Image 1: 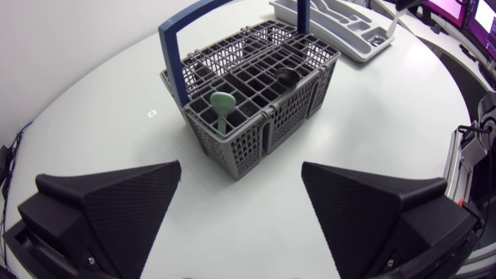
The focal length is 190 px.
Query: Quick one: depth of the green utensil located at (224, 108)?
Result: 18.0 centimetres.
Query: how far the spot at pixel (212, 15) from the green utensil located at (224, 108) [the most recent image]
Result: 58.3 centimetres.
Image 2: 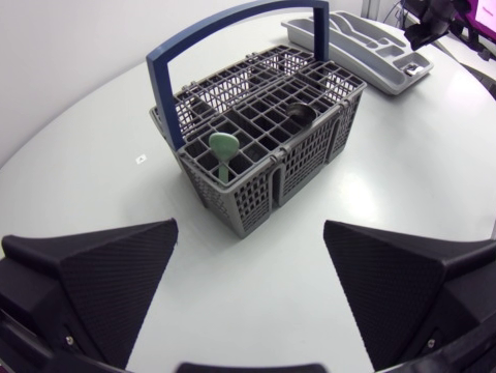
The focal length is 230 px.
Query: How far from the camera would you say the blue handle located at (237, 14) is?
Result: 14.6 centimetres.
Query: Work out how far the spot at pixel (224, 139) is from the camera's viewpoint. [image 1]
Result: 17.2 centimetres.
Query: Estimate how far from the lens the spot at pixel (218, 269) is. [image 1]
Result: 20.9 centimetres.
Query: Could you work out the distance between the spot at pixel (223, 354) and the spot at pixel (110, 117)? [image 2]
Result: 49.0 centimetres.
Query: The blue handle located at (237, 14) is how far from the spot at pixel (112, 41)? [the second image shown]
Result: 55.0 centimetres.
